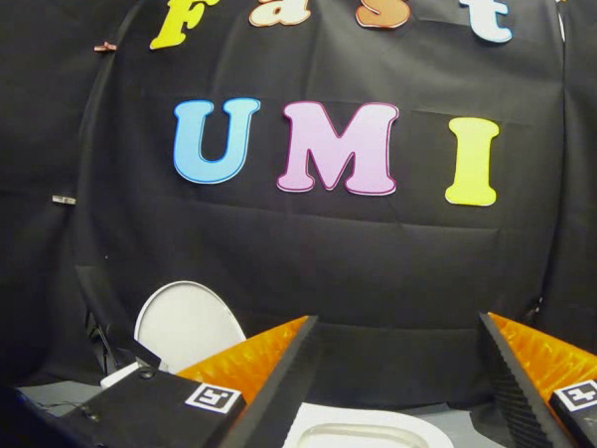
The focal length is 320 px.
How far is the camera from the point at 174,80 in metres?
1.063

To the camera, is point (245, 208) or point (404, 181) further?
point (245, 208)

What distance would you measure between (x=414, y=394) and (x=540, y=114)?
127.3 cm

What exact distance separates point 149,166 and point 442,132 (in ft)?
3.476

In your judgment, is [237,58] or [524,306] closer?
[524,306]

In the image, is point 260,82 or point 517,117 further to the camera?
point 260,82

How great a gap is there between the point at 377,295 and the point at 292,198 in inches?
17.23

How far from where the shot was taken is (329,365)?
1057mm

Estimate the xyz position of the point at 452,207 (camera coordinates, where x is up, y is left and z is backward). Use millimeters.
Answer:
(52, -458, -882)

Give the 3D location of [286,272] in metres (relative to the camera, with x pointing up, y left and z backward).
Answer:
(-0.181, 0.045, -1.038)

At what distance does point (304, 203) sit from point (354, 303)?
1.297 ft

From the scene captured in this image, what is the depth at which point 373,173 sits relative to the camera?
930 mm

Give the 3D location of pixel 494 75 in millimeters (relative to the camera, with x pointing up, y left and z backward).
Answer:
(559, -617, -797)

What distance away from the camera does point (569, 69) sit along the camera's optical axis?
0.670 meters

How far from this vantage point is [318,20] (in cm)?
92.8

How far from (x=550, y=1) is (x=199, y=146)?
1.520 meters

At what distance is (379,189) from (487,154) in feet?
1.191

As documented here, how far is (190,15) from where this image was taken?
103.2cm

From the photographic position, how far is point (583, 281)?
2.179ft

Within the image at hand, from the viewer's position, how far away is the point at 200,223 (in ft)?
3.583

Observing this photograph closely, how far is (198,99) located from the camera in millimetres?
1047
